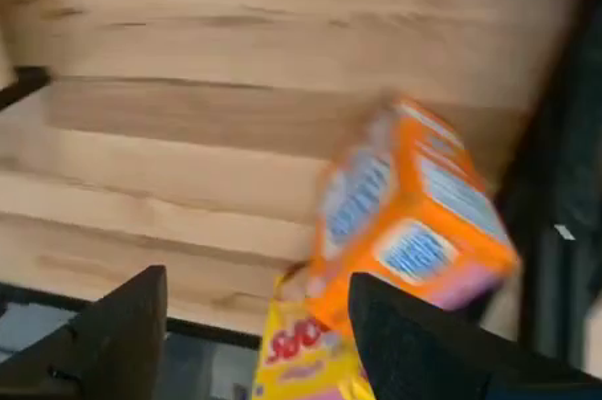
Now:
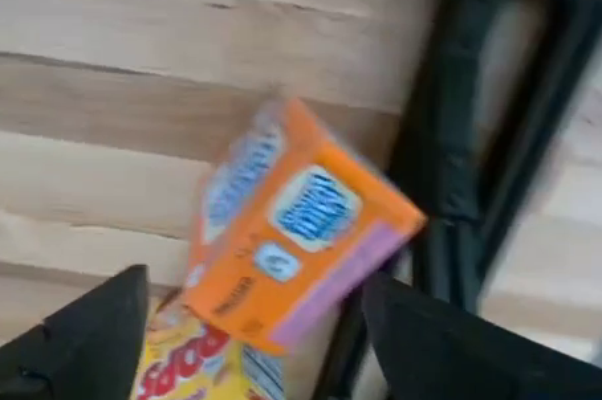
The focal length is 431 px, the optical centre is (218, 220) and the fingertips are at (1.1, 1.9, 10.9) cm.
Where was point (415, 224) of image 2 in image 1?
[510, 263]
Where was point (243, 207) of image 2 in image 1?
[355, 238]
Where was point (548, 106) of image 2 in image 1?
out of view
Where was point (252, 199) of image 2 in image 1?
[362, 234]
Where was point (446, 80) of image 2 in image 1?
[579, 89]
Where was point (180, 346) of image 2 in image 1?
[303, 320]
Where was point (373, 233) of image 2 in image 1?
[468, 273]
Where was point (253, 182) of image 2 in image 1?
[365, 212]
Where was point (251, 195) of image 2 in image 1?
[361, 228]
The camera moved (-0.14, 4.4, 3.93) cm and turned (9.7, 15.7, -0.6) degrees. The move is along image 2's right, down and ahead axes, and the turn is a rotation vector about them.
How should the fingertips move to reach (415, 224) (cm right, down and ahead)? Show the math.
Match in image 1: (510, 263)
Lens distortion: small
Without the rotation = (510, 263) rotated by (-9.7, -15.7, 0.6) degrees = (366, 331)
Shift in y = 331 - 224 = 107 px
Pixels from centre = 331 - 220 = 111 px
Depth = (focal length · move down - pixels from centre · move ahead) / shift = (431 · 4.4 - 111 · 3.93) / 107 = (1896.4 - 436.23) / 107 = 1460.17 / 107 = 13.6 cm
Right of the camera = (x - centre x) · depth / focal length = (415 - 218) · 13.6 / 431 = 6.2 cm
Down from the camera = (y - centre y) · depth / focal length = (224 - 220) · 13.6 / 431 = 0.1 cm
Offset = (right, down, depth) - fingertips = (6.2, 0.1, 13.6) - (1.1, 1.9, 10.9) = (5.1, -1.8, 2.7) cm
Between the fingers? no
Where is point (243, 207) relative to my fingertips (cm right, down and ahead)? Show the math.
Match in image 1: (355, 238)
Lens distortion: small
Without the rotation = (355, 238) rotated by (-9.7, -15.7, 0.6) degrees = (233, 311)
Shift in y = 311 - 207 = 104 px
Pixels from centre = 311 - 220 = 91 px
Depth = (focal length · move down - pixels from centre · move ahead) / shift = (431 · 4.4 - 91 · 3.93) / 104 = (1896.4 - 357.63) / 104 = 1538.77 / 104 = 14.8 cm
Right of the camera = (x - centre x) · depth / focal length = (243 - 218) · 14.8 / 431 = 0.9 cm
Down from the camera = (y - centre y) · depth / focal length = (207 - 220) · 14.8 / 431 = -0.4 cm
Offset = (right, down, depth) - fingertips = (0.9, -0.4, 14.8) - (1.1, 1.9, 10.9) = (-0.2, -2.3, 3.9) cm
Between the fingers? no
